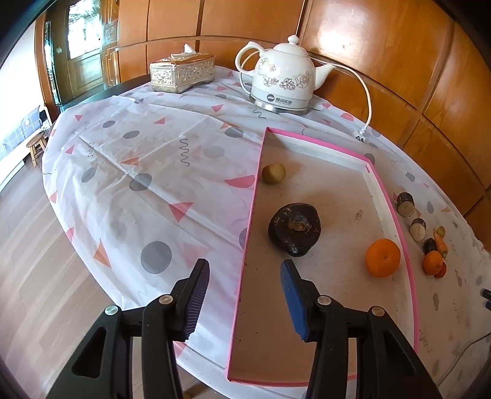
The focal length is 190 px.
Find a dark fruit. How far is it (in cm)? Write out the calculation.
Location: (294, 229)
Endpoints: (276, 212), (315, 242)
Apparent span = sqrt((315 - 276)^2 + (242 - 212)^2) = 49 px
Real span ≈ 4.4 cm
Distance = focal length * real span / apparent span = 190 * 4.4 / 49 = 17.1 cm
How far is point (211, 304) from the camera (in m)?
0.139
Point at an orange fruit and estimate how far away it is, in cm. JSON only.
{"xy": [382, 257], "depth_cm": 14.7}
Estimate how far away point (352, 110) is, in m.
0.401
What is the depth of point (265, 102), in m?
0.375
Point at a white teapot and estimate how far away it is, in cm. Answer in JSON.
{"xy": [285, 76], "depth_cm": 31.0}
